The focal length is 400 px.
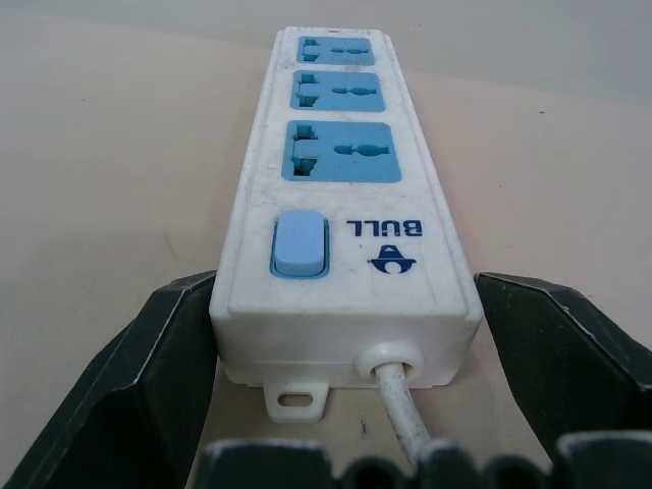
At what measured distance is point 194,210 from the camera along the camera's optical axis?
13.5 cm

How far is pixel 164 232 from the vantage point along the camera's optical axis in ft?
0.416

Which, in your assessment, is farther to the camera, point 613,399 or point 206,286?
point 206,286

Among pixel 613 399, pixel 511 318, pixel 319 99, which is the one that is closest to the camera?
pixel 613 399

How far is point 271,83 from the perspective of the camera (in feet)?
0.470

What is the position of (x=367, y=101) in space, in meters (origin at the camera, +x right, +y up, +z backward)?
(0.015, 0.047, -0.133)

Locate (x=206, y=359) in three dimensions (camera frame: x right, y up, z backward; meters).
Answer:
(-0.023, -0.023, -0.079)

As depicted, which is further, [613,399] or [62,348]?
[62,348]

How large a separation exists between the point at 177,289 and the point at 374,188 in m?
0.053

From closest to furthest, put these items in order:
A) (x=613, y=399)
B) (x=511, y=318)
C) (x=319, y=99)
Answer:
(x=613, y=399), (x=511, y=318), (x=319, y=99)

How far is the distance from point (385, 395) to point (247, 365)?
3.1 centimetres

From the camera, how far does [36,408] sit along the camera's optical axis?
9.0cm

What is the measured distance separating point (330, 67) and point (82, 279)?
0.364 feet

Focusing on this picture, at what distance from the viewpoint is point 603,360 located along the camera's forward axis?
6.1 cm

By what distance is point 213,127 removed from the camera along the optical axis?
0.170 metres

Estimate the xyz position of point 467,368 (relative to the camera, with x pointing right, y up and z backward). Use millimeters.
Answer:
(38, -33, -105)

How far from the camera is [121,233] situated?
125 millimetres

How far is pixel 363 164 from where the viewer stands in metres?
0.109

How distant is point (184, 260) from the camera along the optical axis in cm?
12.1

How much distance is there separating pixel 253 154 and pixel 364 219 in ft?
0.131

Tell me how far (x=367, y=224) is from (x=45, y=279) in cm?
9.1

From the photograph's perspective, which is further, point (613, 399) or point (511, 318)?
point (511, 318)

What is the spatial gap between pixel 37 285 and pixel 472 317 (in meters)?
0.113
